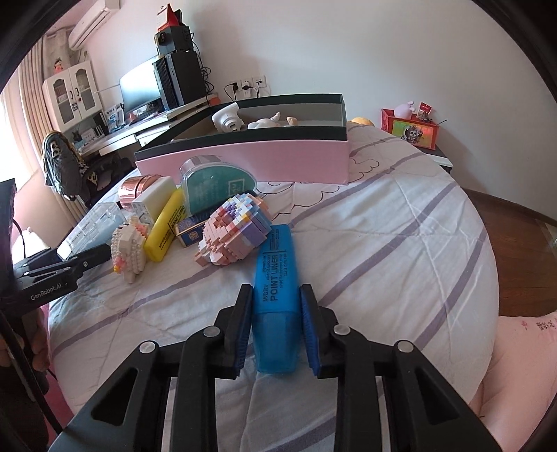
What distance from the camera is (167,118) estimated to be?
898 millimetres

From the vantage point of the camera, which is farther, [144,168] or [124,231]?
[144,168]

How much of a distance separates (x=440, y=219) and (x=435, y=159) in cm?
107.4

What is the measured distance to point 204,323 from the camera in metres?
0.119

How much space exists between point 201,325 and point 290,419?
0.246ft

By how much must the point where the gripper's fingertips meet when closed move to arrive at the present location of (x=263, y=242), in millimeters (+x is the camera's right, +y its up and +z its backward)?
(-8, 34, -15)

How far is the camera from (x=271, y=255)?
133mm

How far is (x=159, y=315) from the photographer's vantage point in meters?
0.125

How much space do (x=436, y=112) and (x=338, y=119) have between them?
122.1 cm

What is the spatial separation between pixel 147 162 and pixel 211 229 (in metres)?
0.196

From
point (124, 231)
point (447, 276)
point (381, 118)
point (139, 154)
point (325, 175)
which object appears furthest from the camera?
point (381, 118)

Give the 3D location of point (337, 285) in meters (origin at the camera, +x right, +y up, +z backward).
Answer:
(0.038, -0.029, -0.124)

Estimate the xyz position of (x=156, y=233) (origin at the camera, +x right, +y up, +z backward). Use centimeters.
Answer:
(-10.0, 0.4, -16.3)

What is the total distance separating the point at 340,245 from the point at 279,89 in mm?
1379

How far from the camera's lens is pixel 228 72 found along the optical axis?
110.0 centimetres

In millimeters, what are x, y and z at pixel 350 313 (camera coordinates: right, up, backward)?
(43, -42, -110)

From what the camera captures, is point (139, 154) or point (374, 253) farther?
point (139, 154)

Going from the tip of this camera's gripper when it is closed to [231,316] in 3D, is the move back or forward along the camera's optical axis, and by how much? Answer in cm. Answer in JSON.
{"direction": "back", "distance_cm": 4.4}

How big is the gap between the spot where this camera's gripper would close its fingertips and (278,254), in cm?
2.7

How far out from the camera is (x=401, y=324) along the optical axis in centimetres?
9.8

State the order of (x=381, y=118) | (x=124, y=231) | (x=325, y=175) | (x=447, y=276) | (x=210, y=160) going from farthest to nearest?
(x=381, y=118) → (x=325, y=175) → (x=210, y=160) → (x=124, y=231) → (x=447, y=276)

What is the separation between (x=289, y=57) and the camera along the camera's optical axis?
0.961 metres

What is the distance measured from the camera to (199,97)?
44.37 inches

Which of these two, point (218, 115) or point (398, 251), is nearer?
point (398, 251)

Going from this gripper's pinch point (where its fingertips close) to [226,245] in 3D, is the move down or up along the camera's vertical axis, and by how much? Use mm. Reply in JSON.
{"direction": "up", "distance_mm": 32}

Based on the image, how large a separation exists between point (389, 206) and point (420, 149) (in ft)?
3.723

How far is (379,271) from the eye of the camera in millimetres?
126
